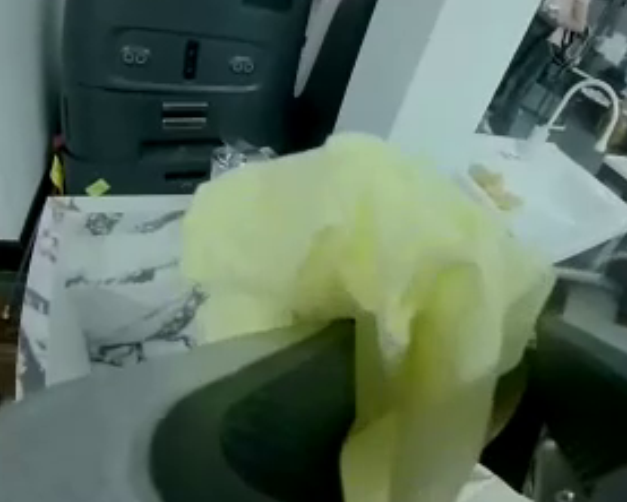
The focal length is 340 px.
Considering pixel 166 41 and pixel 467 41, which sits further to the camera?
pixel 166 41

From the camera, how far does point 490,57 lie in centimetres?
49.1

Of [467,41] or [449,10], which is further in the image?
[467,41]

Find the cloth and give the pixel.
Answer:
(354, 254)

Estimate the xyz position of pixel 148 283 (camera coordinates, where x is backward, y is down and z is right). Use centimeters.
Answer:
(-44.7, 4.5, -20.2)

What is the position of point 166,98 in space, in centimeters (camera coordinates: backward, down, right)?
(-74.7, -31.4, -34.6)

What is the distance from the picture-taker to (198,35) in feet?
2.168

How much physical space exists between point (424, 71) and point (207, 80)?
50.2 cm

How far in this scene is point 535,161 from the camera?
0.932 m

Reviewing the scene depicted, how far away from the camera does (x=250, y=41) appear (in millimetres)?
711

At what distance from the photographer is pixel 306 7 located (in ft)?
2.359

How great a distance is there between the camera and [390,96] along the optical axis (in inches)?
22.40

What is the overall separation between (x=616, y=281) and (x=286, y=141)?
1006mm

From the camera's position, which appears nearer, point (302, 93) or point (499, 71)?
point (499, 71)

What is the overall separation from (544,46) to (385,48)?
155.9cm

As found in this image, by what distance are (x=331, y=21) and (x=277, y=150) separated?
0.507 metres

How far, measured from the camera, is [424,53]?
0.467m

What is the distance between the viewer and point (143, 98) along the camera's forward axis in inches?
28.79
